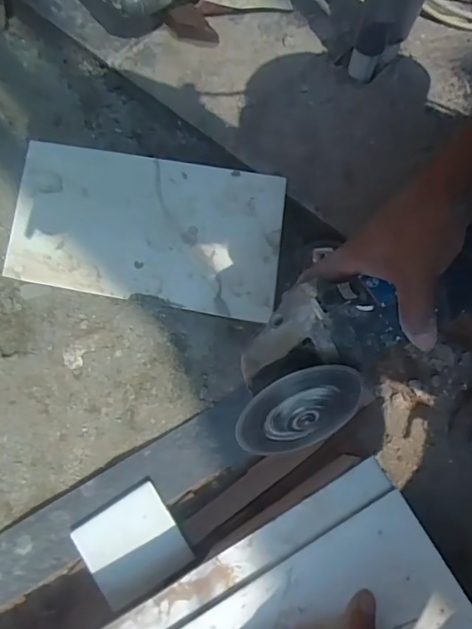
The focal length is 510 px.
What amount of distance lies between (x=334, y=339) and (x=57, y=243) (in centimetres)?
34.2

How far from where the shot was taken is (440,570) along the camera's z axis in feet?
1.344

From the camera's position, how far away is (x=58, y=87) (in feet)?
2.154

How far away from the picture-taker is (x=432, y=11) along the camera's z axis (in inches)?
26.81

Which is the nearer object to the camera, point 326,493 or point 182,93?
point 326,493

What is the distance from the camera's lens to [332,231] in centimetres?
58.2

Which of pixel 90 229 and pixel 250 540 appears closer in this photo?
pixel 250 540

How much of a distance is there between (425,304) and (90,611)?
1.339ft

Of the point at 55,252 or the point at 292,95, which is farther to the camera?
the point at 292,95

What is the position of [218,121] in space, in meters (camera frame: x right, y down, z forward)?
(-0.021, -0.237, 0.625)

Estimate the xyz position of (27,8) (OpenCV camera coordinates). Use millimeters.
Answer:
(-293, -429, 721)

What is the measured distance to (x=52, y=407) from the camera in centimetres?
54.4

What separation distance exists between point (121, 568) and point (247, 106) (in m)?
0.535

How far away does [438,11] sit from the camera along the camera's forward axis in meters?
0.680

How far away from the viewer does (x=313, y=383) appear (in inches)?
13.21

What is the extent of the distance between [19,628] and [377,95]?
27.75 inches

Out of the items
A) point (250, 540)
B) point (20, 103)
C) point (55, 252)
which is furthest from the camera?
point (20, 103)

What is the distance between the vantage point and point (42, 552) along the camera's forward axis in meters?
0.498

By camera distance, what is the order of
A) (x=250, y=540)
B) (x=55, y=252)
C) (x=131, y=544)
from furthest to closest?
1. (x=55, y=252)
2. (x=131, y=544)
3. (x=250, y=540)

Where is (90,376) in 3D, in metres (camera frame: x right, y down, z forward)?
(-0.154, 0.066, 0.541)

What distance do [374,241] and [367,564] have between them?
26.2 centimetres

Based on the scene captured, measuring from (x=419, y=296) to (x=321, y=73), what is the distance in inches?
16.88

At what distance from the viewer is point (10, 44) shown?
2.298ft
